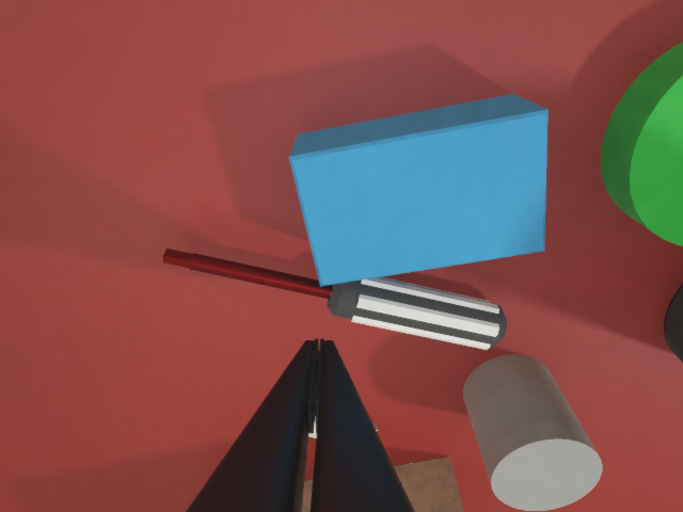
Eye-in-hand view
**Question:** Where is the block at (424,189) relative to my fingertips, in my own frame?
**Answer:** 0.033 m to the right, 0.058 m up, 0.003 m forward

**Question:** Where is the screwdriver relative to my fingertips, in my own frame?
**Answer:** 0.020 m to the right, 0.010 m up, 0.018 m forward

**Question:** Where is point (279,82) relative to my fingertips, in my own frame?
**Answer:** 0.014 m to the left, 0.086 m up, 0.033 m forward

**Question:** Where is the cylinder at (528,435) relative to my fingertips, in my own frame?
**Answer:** 0.077 m to the right, 0.034 m down, 0.004 m back

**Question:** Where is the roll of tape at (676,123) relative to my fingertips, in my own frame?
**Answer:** 0.111 m to the right, 0.076 m up, 0.016 m forward

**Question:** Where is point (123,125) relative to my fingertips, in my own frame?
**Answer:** 0.069 m to the left, 0.072 m up, 0.034 m forward

